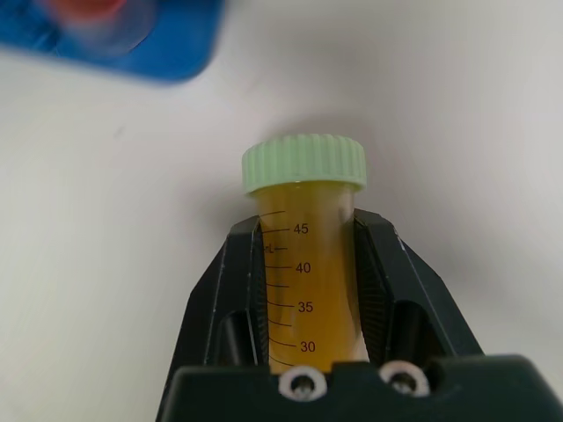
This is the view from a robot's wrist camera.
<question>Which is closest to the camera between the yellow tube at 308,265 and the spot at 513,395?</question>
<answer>The spot at 513,395</answer>
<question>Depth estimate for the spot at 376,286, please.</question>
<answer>0.071 m</answer>
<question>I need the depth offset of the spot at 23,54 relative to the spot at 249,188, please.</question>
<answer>0.022 m</answer>
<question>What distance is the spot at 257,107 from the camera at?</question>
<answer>0.114 m</answer>
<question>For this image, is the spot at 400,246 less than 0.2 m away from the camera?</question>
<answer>Yes</answer>
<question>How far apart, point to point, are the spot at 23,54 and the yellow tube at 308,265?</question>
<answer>0.113 m</answer>
